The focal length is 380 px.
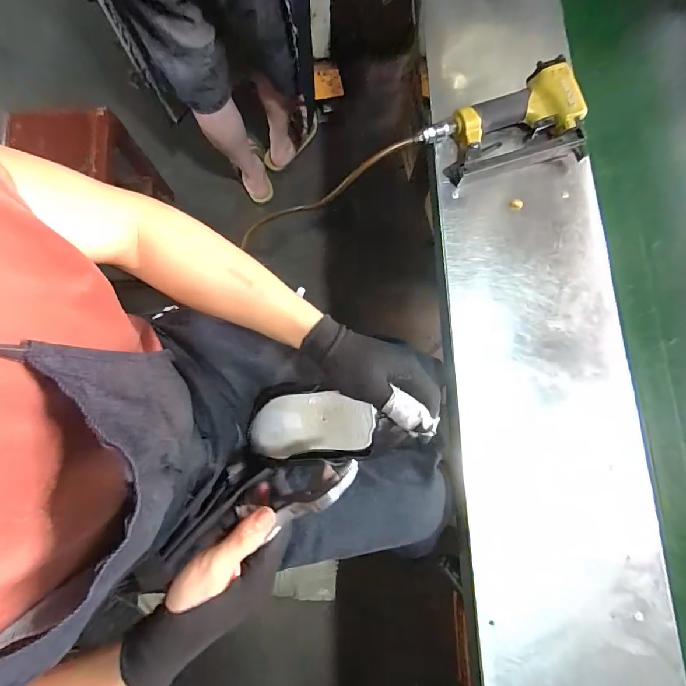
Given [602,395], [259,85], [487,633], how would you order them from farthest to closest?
[259,85] → [602,395] → [487,633]

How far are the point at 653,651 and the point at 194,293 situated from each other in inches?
24.87

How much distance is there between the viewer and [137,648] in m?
0.282

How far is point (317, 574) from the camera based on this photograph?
24.71 inches

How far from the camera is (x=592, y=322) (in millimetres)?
502

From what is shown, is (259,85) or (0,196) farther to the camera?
(259,85)

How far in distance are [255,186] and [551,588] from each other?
1239mm

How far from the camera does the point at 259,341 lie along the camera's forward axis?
539 mm

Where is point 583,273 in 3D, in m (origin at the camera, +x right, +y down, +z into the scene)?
(0.321, -0.093, 0.511)

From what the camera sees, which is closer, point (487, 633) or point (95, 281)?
point (95, 281)

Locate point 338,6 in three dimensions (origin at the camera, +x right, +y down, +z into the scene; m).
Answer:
(-0.016, -1.129, 1.253)

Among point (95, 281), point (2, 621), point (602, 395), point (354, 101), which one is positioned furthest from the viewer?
point (354, 101)

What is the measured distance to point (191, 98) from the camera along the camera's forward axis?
34.73 inches

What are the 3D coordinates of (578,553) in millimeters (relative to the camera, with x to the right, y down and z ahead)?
(275, 246, 453)

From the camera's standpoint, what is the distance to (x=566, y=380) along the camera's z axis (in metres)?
0.487

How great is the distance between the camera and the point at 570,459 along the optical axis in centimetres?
46.7

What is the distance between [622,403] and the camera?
1.585 ft

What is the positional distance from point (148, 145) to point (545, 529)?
1751mm

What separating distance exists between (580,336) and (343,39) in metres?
1.380

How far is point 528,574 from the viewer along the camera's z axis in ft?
1.487

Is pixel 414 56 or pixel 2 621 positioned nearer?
pixel 2 621

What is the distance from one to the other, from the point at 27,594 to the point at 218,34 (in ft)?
3.047

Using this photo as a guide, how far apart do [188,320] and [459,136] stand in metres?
0.472
